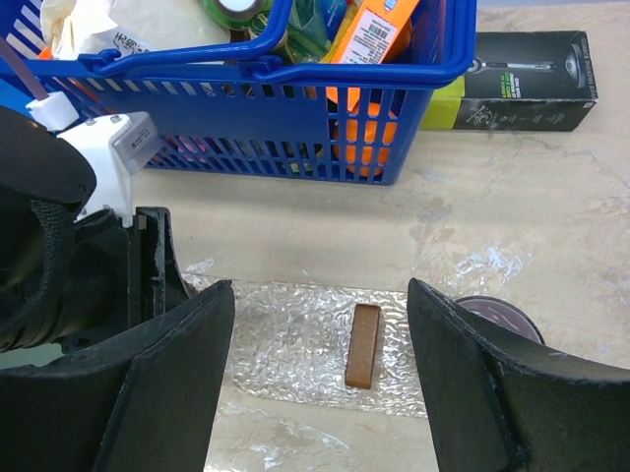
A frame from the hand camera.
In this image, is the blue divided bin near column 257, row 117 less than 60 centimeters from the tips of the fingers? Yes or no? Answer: Yes
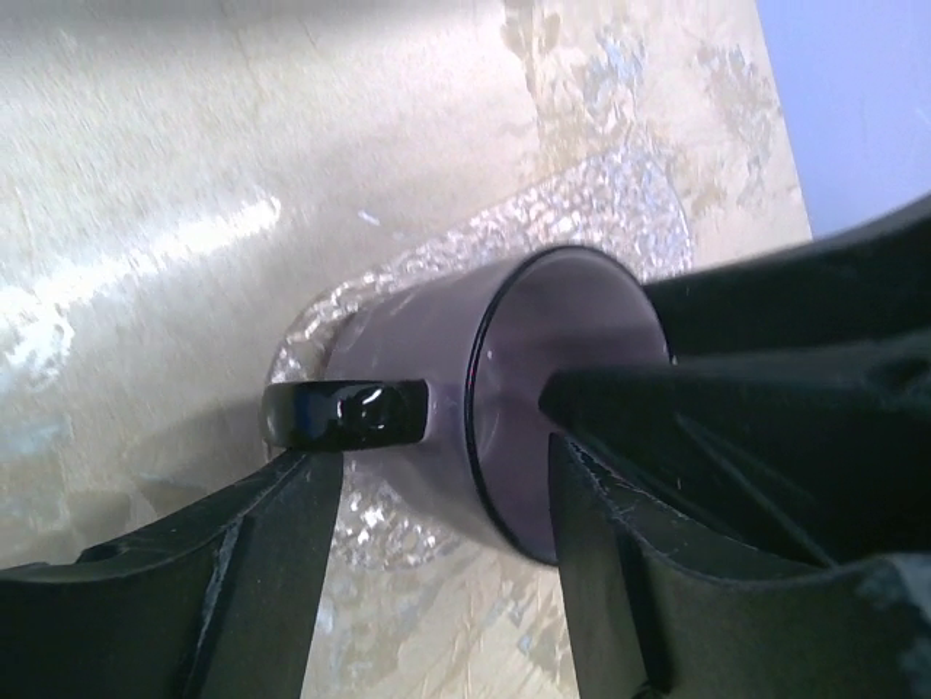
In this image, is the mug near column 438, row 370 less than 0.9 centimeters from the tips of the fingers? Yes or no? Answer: No
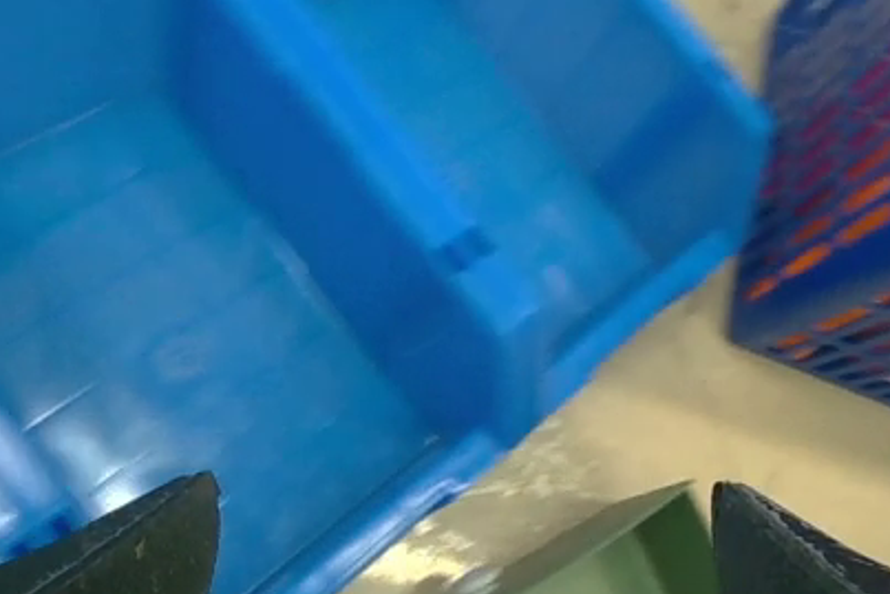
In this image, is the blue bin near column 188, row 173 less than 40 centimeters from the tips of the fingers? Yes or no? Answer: Yes
